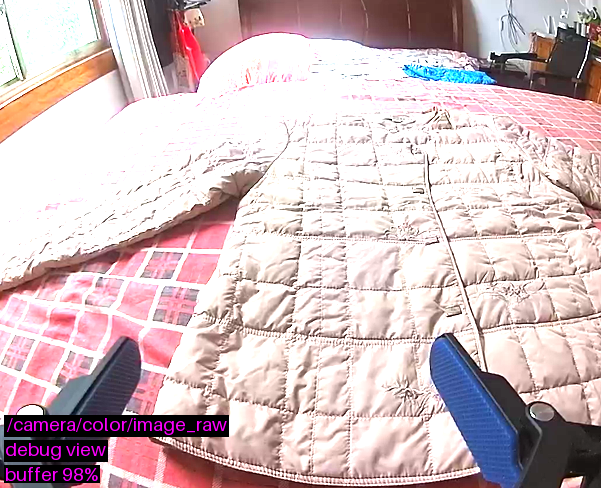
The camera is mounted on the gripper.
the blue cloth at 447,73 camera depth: 1720 millimeters.
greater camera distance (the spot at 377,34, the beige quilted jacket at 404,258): The spot at 377,34.
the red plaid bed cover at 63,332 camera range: 307 millimeters.
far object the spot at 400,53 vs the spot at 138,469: The spot at 400,53.
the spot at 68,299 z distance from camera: 342 millimeters.
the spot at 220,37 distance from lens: 2692 millimeters.
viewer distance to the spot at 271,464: 214 millimeters.
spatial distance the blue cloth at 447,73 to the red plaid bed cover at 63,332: 2052 millimeters.
